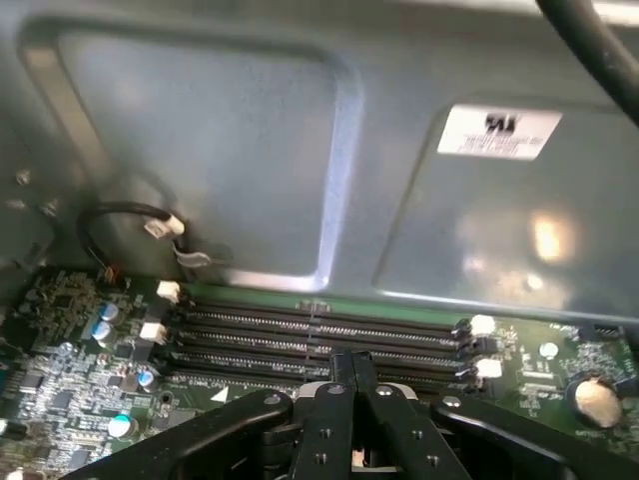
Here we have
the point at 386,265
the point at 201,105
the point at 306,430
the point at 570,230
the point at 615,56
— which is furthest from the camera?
the point at 386,265

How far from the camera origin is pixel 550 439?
0.288ft

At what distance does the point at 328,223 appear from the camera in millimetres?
157

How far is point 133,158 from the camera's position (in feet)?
0.449

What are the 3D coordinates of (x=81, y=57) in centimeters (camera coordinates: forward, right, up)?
(10.6, -6.5, 5.1)

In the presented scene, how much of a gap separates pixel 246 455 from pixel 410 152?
9.6cm

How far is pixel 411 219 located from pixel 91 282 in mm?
159

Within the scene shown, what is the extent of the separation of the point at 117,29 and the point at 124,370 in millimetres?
138

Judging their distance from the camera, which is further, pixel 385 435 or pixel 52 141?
pixel 52 141

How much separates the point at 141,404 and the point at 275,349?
0.061 metres

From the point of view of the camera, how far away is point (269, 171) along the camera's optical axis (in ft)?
0.452

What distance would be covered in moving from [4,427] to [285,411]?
0.409 feet

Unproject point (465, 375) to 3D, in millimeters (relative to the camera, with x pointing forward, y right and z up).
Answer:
(176, 65, -59)

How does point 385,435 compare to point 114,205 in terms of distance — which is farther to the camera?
point 114,205

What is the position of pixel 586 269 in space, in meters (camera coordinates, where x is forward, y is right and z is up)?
(0.165, 0.112, -0.010)

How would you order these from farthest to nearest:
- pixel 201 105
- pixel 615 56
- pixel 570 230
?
pixel 570 230 → pixel 201 105 → pixel 615 56

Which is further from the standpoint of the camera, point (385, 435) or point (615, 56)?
point (385, 435)

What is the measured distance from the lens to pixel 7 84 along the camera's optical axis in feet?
0.366

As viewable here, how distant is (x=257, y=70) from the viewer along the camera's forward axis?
0.106m

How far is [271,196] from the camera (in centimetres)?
14.9

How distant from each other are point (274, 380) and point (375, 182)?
100 millimetres

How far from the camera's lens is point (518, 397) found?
0.180m

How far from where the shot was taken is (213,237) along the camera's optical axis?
6.86 inches
